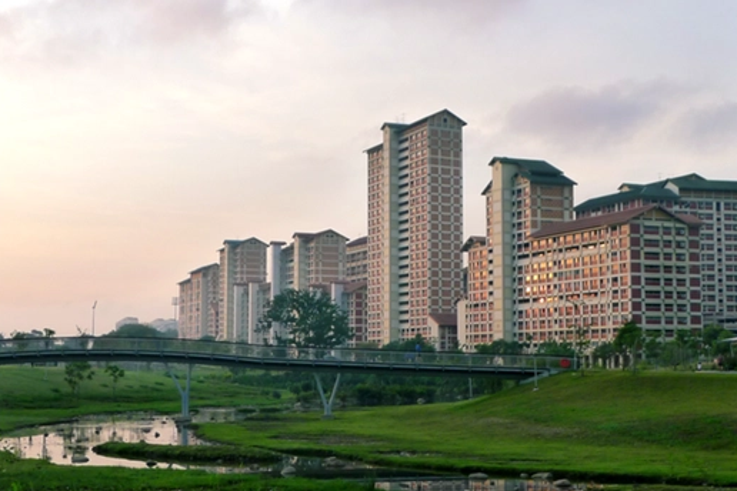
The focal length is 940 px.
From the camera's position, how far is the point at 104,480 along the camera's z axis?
150 ft

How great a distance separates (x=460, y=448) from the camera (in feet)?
214

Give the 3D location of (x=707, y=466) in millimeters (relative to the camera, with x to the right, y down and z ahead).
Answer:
(18163, 11818, 49524)

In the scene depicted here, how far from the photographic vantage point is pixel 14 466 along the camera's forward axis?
174ft

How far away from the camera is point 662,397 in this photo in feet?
251

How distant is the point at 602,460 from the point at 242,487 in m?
22.6

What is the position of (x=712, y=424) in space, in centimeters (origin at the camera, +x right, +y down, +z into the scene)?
(2291, 1196, 6175)

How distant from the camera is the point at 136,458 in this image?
67.0 m

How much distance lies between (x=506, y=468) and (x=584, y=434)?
1743 cm

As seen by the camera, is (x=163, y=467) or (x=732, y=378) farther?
(x=732, y=378)

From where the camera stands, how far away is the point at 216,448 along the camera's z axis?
68031mm

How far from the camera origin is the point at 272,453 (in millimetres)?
66830

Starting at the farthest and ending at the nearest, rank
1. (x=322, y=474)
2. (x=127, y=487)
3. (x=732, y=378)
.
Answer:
(x=732, y=378) → (x=322, y=474) → (x=127, y=487)

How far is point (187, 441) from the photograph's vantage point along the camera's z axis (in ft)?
262

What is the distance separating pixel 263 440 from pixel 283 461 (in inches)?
549

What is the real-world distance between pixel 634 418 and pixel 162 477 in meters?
37.3

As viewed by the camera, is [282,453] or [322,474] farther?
[282,453]

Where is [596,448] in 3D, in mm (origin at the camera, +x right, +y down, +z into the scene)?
(15086, 13484, 61522)

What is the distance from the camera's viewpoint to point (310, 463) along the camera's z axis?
201ft

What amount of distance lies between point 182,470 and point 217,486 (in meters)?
9.78

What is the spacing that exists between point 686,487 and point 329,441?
36.7 m

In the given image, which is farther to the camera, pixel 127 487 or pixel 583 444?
pixel 583 444

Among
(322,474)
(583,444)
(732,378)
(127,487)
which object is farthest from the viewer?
(732,378)
